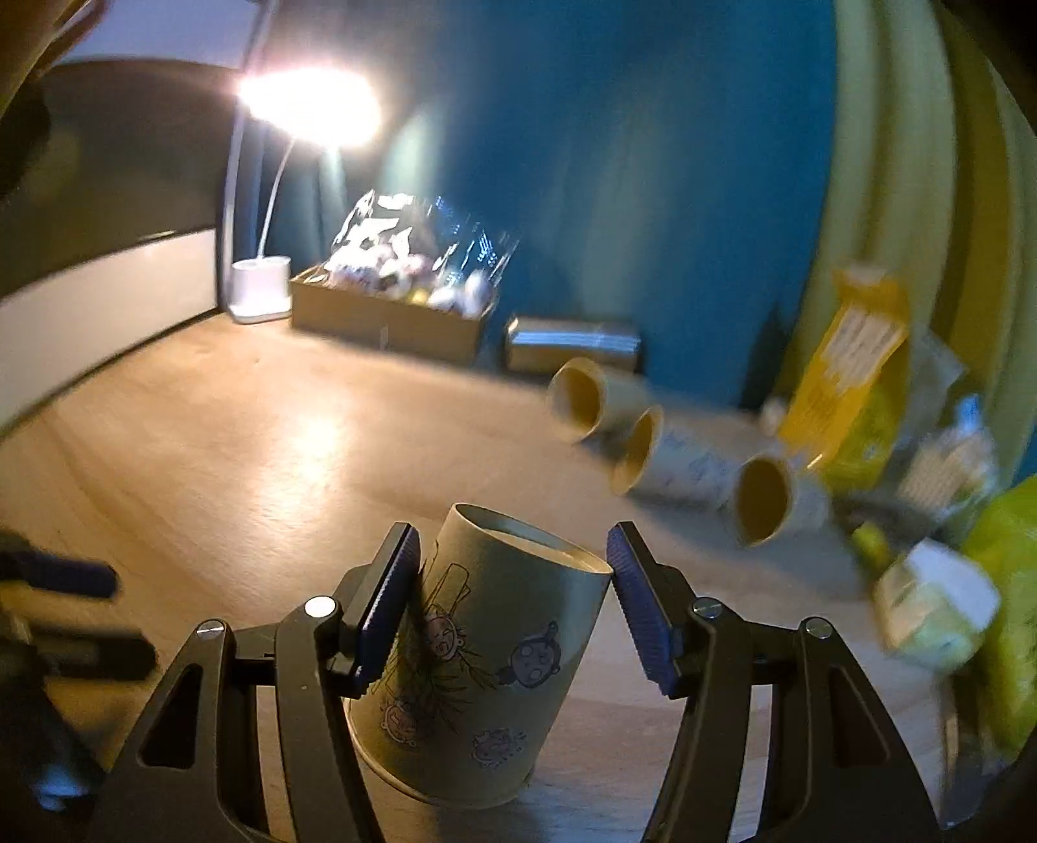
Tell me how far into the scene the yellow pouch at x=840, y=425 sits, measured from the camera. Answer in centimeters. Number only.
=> 33.8
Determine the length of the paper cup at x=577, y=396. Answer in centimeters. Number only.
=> 10.2
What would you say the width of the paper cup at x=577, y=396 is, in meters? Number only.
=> 0.069
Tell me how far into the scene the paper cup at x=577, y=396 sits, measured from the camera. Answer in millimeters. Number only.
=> 402
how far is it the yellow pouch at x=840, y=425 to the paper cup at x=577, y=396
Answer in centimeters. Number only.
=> 31.0
